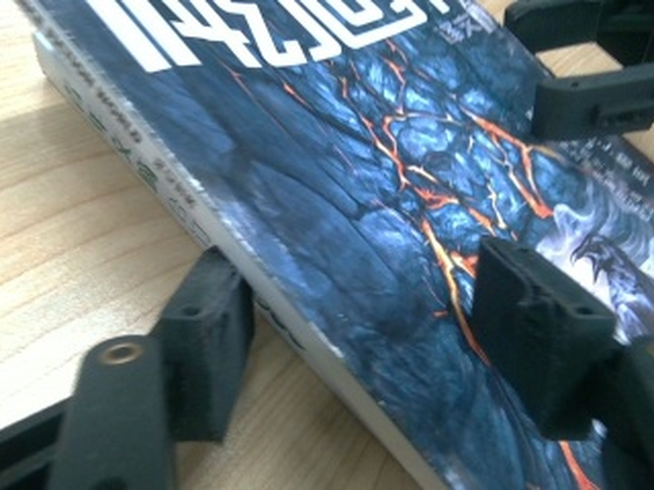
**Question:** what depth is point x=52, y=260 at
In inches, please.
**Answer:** approximately 4.4 inches

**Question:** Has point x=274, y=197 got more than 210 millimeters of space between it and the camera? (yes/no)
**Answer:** no

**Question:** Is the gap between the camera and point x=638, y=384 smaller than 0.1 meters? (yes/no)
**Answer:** yes

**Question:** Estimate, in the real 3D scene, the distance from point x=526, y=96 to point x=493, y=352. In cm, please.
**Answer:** approximately 14.3 centimeters

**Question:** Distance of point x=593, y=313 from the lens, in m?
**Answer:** approximately 0.069 meters

